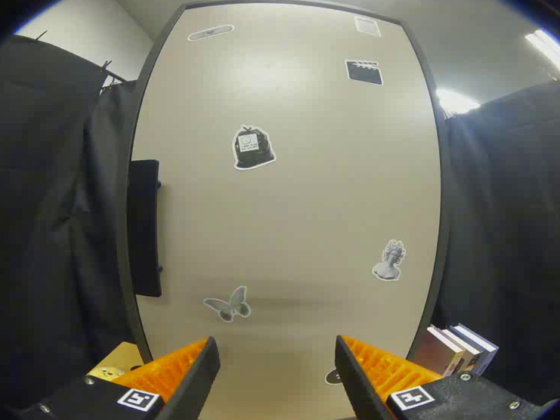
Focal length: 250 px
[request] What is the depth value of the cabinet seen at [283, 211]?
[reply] Its depth is about 23.7cm.
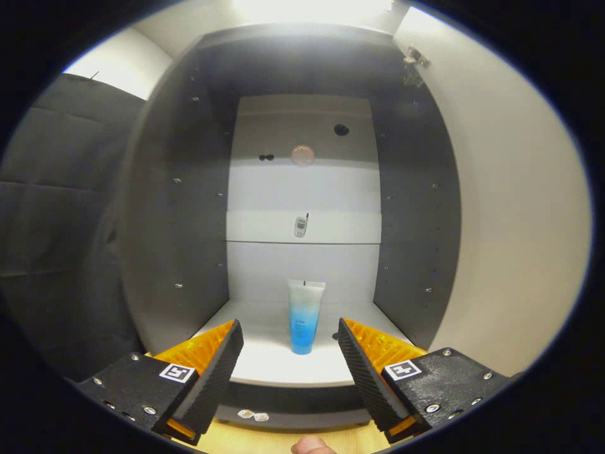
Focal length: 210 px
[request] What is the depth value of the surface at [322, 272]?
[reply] Its depth is about 44.5cm.
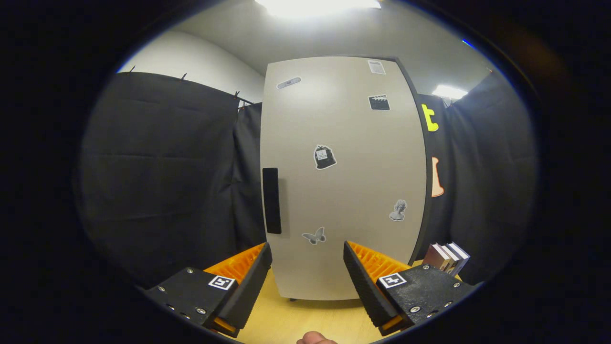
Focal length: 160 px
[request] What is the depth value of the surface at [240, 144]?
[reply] Its depth is about 106.8cm.
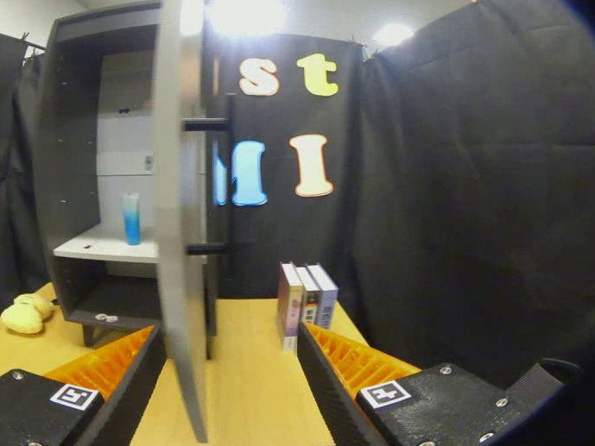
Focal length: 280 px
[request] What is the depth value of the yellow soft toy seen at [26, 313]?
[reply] Its depth is about 48.3cm.
